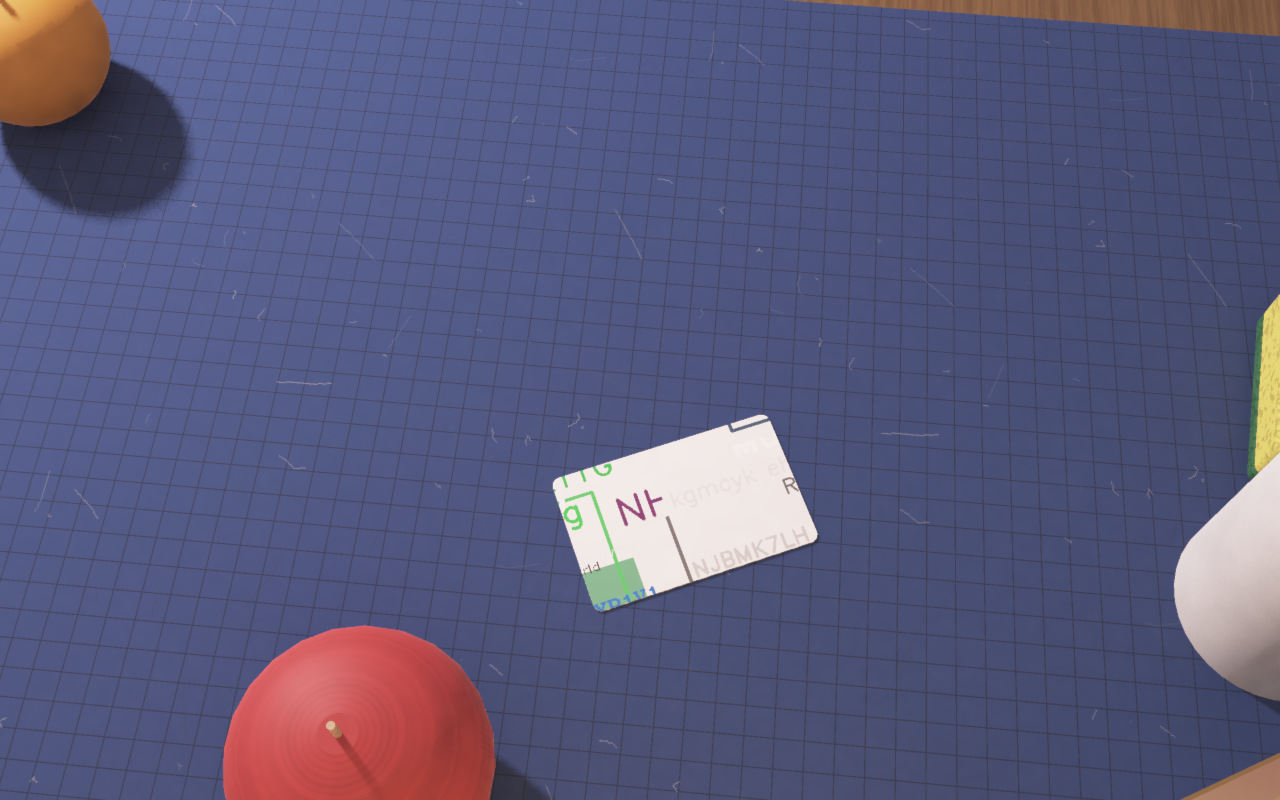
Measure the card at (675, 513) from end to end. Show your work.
True size ≈ 8.5 cm
Endpoints: (573, 547), (792, 475)
Size in the image = √((792 - 573)² + (547 - 475)²) = 231 px
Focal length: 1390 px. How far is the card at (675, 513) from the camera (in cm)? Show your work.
Depth = focal length × true size / size in the image = 1390 × 8.5 / 231 = 51.1 cm
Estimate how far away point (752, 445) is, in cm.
52.3
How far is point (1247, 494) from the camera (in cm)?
44.9
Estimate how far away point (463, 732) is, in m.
0.416
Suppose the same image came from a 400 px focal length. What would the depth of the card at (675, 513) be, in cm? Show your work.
Depth = focal length × true size / size in the image = 400 × 8.5 / 231 = 14.7 cm
